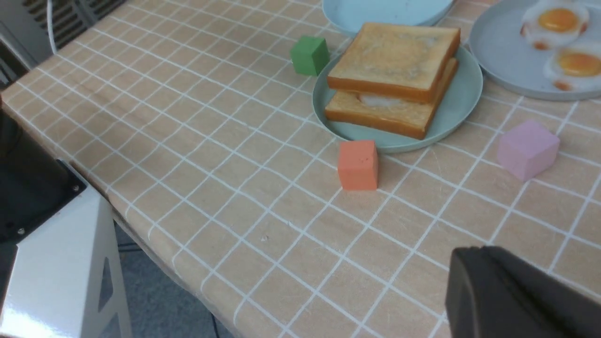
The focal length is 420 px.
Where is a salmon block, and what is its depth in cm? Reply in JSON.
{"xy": [358, 157], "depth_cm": 41.0}
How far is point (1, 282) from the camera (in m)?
0.449
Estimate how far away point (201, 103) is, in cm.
57.9
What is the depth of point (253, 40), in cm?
64.6
